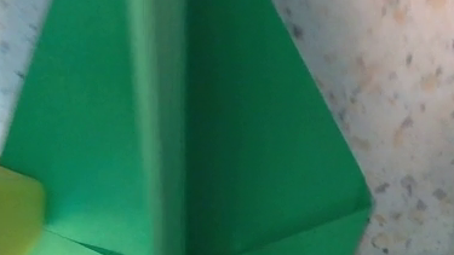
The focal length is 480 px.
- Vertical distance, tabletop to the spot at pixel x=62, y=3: 0.024 m
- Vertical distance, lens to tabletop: 0.106 m
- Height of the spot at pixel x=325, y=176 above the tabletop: 0.000 m
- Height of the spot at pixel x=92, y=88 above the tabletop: 0.021 m
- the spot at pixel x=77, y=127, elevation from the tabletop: 0.021 m
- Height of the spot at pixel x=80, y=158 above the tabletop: 0.020 m
